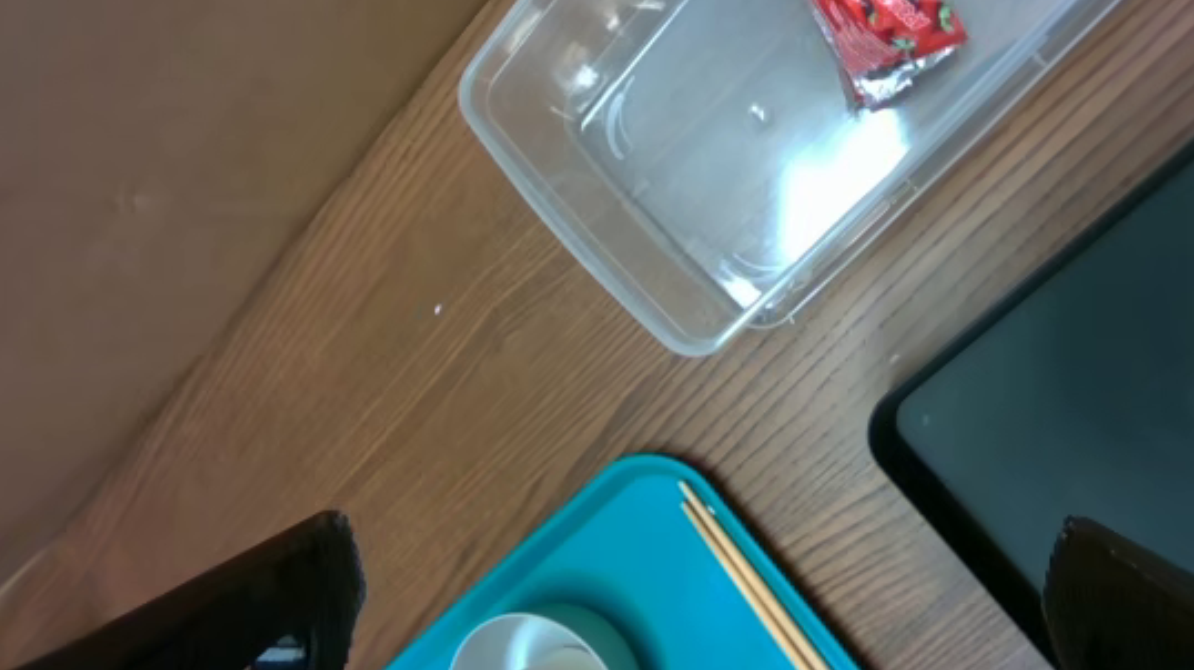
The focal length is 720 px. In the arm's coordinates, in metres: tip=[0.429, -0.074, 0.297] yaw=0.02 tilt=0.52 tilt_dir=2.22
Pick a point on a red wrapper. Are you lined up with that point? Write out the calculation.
Red wrapper: pixel (891, 25)
Going straight down, the gripper lands at: (883, 346)
Error right in the picture ~ 0.004 m
Error up in the picture ~ 0.164 m
Picture right, in the arm's axes = (cos(yaw), sin(yaw)) = (cos(0.02), sin(0.02)) = (1.000, 0.020)
Picture up, in the arm's axes = (-sin(yaw), cos(yaw)) = (-0.020, 1.000)
Move = error right * picture right + error up * picture up = 0.004 * (1.000, 0.020) + 0.164 * (-0.020, 1.000) = (0.001, 0.164) m
Target = tip + move = (0.429, -0.074) + (0.001, 0.164) = (0.430, 0.090) m
Length of the move = sqrt(0.001**2 + 0.164**2) = 0.164 m
Lined up (within 0.02 m)? 0.164 >= 0.02, so no
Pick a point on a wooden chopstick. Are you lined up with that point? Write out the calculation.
Wooden chopstick: pixel (777, 622)
Going straight down, the gripper lands at: (883, 346)
Error right in the picture ~ -0.055 m
Error up in the picture ~ -0.156 m
Picture right, in the arm's axes = (cos(yaw), sin(yaw)) = (cos(0.02), sin(0.02)) = (1.000, 0.020)
Picture up, in the arm's axes = (-sin(yaw), cos(yaw)) = (-0.020, 1.000)
Move = error right * picture right + error up * picture up = -0.055 * (1.000, 0.020) + (-0.156) * (-0.020, 1.000) = (-0.052, -0.157) m
Target = tip + move = (0.429, -0.074) + (-0.052, -0.157) = (0.377, -0.231) m
Length of the move = sqrt((-0.052)**2 + (-0.157)**2) = 0.165 m
Lined up (within 0.02 m)? 0.165 >= 0.02, so no
